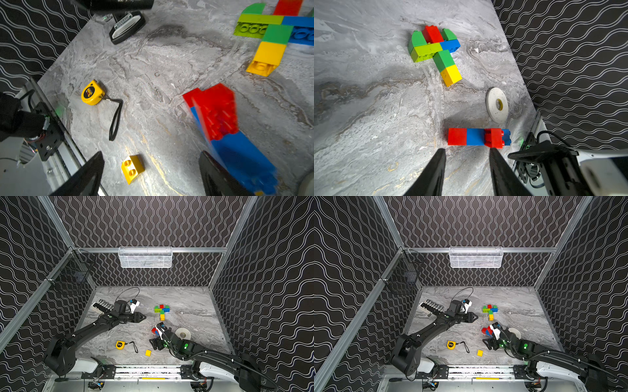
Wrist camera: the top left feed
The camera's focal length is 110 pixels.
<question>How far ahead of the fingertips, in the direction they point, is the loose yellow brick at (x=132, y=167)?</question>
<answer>approx. 5.3 cm</answer>
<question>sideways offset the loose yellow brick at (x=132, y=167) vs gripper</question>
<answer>left by 3.4 cm</answer>
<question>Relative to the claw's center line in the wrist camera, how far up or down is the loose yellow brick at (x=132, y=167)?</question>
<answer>down by 9.5 cm</answer>
